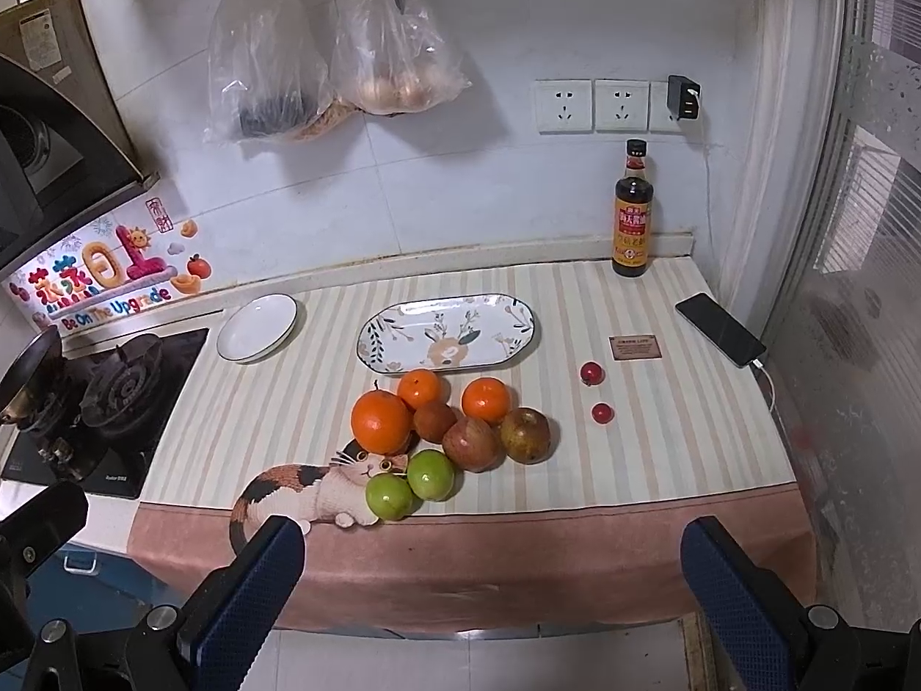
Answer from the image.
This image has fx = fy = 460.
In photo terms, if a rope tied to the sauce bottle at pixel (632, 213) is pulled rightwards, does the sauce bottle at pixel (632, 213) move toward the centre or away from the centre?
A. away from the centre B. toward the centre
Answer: A
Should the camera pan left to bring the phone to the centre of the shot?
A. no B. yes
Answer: A
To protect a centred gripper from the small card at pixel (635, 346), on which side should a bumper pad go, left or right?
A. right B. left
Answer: A
